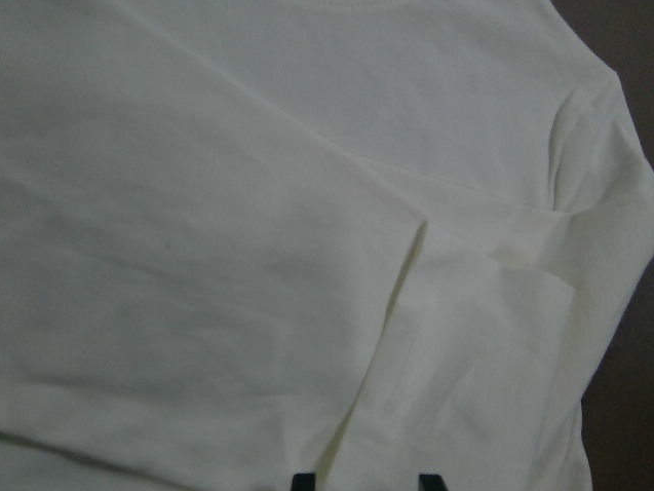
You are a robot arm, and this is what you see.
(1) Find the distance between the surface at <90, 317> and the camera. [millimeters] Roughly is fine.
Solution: 149 mm from the camera.
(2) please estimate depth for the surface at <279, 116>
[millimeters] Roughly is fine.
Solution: The surface at <279, 116> sits about 184 mm away.
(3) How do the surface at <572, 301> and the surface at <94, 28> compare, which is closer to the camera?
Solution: It looks like the surface at <94, 28> is nearer.
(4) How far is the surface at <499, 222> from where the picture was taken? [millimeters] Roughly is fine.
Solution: About 226 mm.
